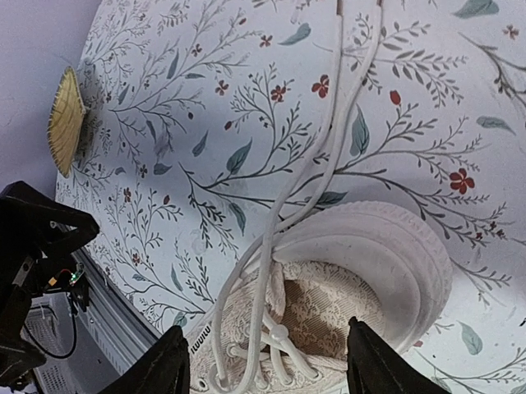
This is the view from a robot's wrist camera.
- the move, not forward, that aims the claw at the sneaker, in m? Format: JSON Count right and down as positive.
- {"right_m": 0.042, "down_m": -0.015}
- how far ahead along the gripper direction is the sneaker
(Unit: m) Format: JSON
- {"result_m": 0.025}
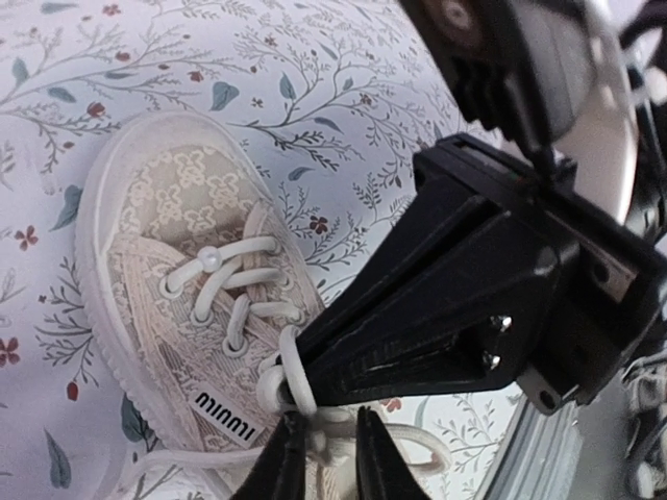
- the move, not forward, that aims the claw at the sneaker at (x=193, y=275), in m? Format: JSON Count right and down as positive.
- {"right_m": -0.049, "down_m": -0.026}
- how far ahead along the gripper direction is the small white label
(Unit: m) Format: JSON
- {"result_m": 0.008}
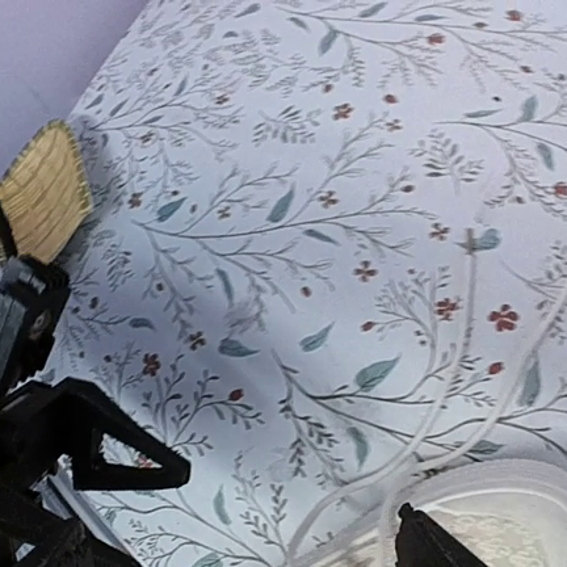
- the move, not forward, that aims the claw at the sneaker, in m? Format: JSON Positive means right and down.
- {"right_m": 0.125, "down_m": 0.060}
- how far ahead along the gripper direction is the sneaker
(Unit: m) Format: JSON
- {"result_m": 0.040}
